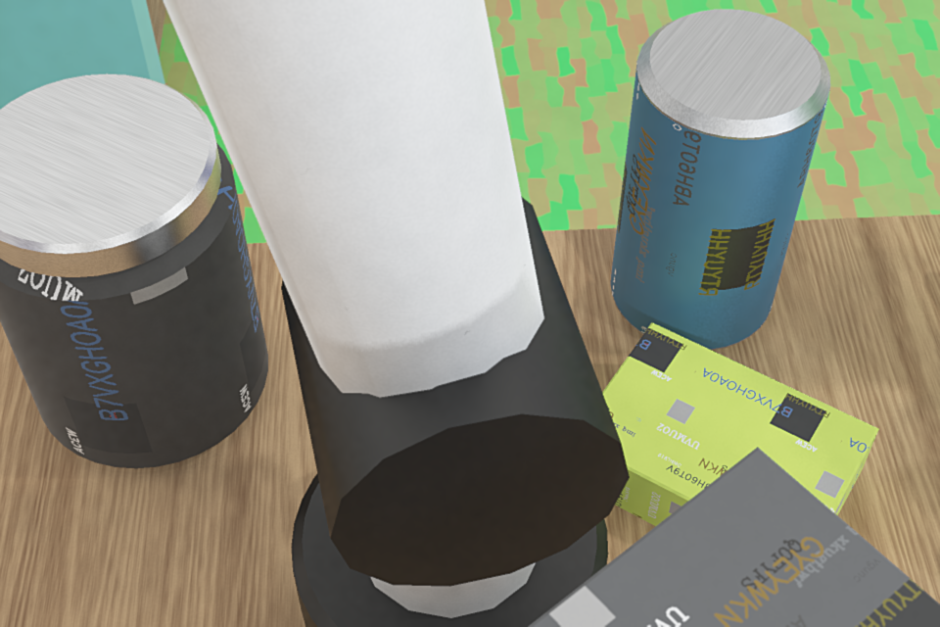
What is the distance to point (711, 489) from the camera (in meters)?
0.24

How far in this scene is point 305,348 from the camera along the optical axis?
1.201 feet

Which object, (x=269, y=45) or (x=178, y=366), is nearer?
(x=269, y=45)

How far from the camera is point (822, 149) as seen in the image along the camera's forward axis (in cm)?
196.5

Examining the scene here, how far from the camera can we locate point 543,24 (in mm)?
2148

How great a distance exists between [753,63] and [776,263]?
0.274 ft

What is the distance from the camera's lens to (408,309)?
30.1cm

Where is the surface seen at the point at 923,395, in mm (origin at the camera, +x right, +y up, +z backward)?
(176, -32, -519)

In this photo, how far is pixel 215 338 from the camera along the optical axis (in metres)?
0.46

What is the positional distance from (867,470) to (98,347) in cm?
27.9

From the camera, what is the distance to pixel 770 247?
0.49 m

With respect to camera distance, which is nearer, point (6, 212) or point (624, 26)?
point (6, 212)

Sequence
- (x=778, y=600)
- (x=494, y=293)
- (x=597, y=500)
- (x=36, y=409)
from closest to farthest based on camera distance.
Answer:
(x=778, y=600) < (x=494, y=293) < (x=597, y=500) < (x=36, y=409)

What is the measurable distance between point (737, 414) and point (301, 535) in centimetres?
16.1

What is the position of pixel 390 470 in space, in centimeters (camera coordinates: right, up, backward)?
(-1.9, -3.8, -32.6)

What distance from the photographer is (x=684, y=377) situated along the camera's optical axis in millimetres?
491

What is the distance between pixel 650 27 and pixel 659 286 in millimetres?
1709
